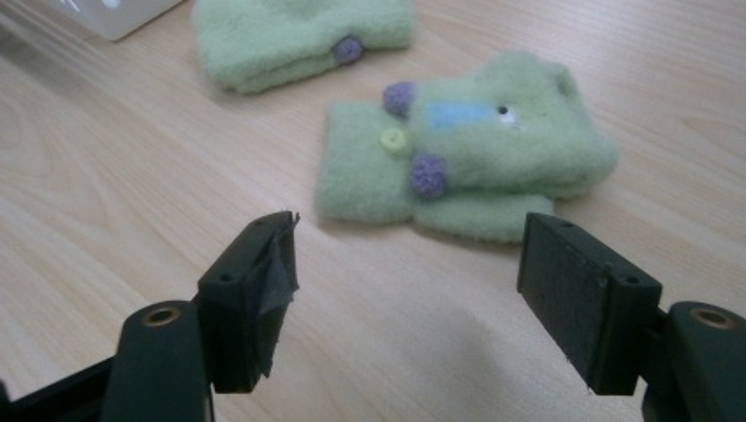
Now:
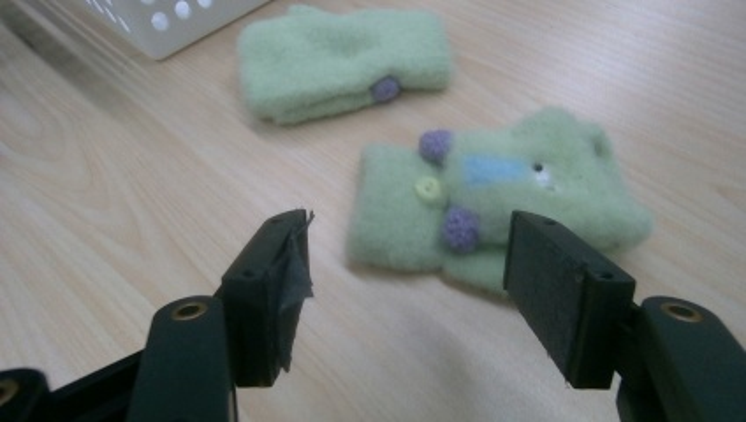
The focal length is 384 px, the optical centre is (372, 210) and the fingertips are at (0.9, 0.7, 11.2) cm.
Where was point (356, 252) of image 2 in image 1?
[324, 207]
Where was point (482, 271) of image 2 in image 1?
[453, 216]
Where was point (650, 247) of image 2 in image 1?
[618, 180]
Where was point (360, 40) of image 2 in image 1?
[317, 2]
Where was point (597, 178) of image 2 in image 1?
[561, 114]
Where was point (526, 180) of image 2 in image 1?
[491, 121]
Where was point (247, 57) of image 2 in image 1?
[203, 26]
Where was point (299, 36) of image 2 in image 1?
[255, 1]
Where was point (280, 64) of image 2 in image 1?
[237, 31]
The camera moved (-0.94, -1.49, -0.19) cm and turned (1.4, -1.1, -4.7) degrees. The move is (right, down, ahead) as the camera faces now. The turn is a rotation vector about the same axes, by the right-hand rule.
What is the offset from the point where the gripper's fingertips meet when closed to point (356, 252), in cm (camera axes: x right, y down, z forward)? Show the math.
Same point in image 1: (324, 207)
Lens distortion: small
Corrected for the turn = (324, 207) rotated by (-1.4, 1.1, 4.7) degrees = (331, 213)
Shift in y = 213 - 252 = -39 px
Pixels from centre = 213 - 210 = 3 px
Depth = (focal length * move down - pixels from centre * move ahead) / shift = (384 * (-1.49) - 3 * (-0.19)) / (-39) = (-572.16 - (-0.57)) / (-39) = -571.59 / (-39) = 14.7 cm
Right of the camera = (x - centre x) * depth / focal length = (356 - 372) * 14.7 / 384 = -0.6 cm
Down from the camera = (y - centre y) * depth / focal length = (252 - 210) * 14.7 / 384 = 1.6 cm
Offset = (right, down, depth) - fingertips = (-0.6, 1.6, 14.7) - (0.9, 0.7, 11.2) = (-1.5, 0.9, 3.5) cm
Would the fingertips close on that exact spot? no
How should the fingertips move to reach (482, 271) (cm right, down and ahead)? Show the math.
Same point in image 1: (453, 216)
Lens distortion: small
Corrected for the turn = (453, 216) rotated by (-1.4, 1.1, 4.7) degrees = (460, 232)
Shift in y = 232 - 271 = -39 px
Pixels from centre = 232 - 210 = 22 px
Depth = (focal length * move down - pixels from centre * move ahead) / shift = (384 * (-1.49) - 22 * (-0.19)) / (-39) = (-572.16 - (-4.18)) / (-39) = -567.98 / (-39) = 14.6 cm
Right of the camera = (x - centre x) * depth / focal length = (482 - 372) * 14.6 / 384 = 4.2 cm
Down from the camera = (y - centre y) * depth / focal length = (271 - 210) * 14.6 / 384 = 2.3 cm
Offset = (right, down, depth) - fingertips = (4.2, 2.3, 14.6) - (0.9, 0.7, 11.2) = (3.3, 1.6, 3.4) cm
Would the fingertips close on that exact spot? no
